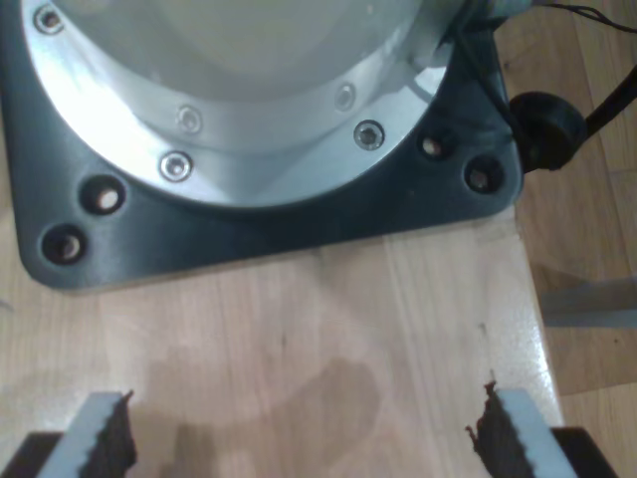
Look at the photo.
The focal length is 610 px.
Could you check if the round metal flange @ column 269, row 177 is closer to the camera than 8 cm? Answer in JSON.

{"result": false}

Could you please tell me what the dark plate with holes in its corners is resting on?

The dark plate is resting on a pale wooden surface.

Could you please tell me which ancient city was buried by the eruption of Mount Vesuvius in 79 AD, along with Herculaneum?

Pompeii

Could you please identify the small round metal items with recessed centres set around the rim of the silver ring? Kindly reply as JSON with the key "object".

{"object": "screws"}

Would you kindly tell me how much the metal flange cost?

Sorry, the photo can't tell me that.

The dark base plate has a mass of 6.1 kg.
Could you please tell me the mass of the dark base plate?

The dark base plate has a mass of 6.1 kg.

